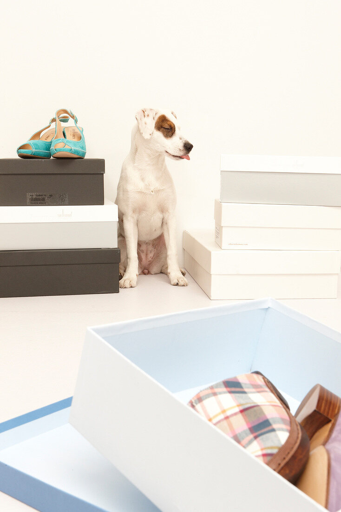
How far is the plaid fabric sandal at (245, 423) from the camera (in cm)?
48.2
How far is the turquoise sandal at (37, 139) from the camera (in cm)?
169.8
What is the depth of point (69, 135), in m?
1.718
